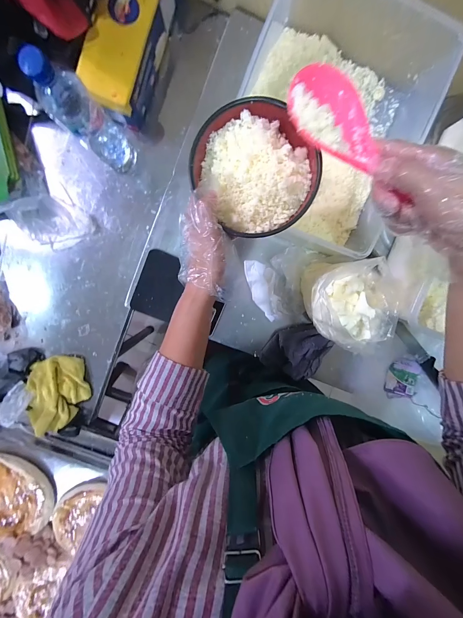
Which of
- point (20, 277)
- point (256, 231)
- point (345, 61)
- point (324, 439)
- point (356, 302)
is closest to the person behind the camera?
point (324, 439)

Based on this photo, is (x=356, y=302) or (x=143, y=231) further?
(x=143, y=231)

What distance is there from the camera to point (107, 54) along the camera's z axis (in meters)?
0.428

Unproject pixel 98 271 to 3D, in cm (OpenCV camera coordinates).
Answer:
(-28.6, -8.0, 55.3)

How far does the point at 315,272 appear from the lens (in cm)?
52.0

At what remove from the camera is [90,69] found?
42.3 cm

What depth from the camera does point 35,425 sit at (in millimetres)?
548

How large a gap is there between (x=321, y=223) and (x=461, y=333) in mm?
293

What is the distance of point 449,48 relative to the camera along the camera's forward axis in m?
0.393

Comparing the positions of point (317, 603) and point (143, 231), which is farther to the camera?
point (143, 231)

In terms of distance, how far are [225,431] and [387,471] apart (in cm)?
16.5

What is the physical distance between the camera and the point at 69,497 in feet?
1.804

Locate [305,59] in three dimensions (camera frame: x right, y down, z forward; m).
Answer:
(0.127, -0.427, 0.441)

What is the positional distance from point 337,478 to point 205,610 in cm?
11.3

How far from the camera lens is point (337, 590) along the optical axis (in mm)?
134

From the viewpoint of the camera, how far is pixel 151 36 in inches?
17.67

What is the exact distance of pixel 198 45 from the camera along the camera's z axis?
525 mm

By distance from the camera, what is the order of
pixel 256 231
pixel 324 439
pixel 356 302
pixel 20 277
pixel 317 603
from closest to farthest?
1. pixel 317 603
2. pixel 324 439
3. pixel 256 231
4. pixel 356 302
5. pixel 20 277

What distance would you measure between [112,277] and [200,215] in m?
0.352

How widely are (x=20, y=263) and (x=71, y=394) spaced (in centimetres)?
29.9

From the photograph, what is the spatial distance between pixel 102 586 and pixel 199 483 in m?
0.087

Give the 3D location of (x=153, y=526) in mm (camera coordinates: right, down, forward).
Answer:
(-60, 167, 197)

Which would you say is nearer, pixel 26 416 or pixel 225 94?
pixel 225 94
